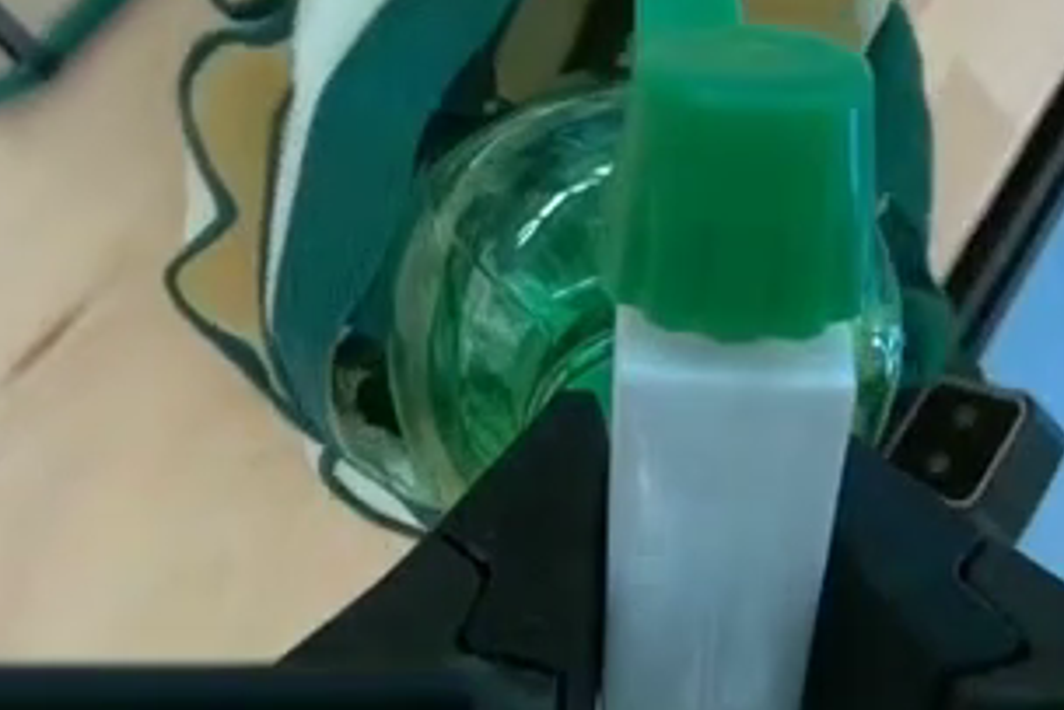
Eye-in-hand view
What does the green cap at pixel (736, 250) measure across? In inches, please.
around 0.6 inches
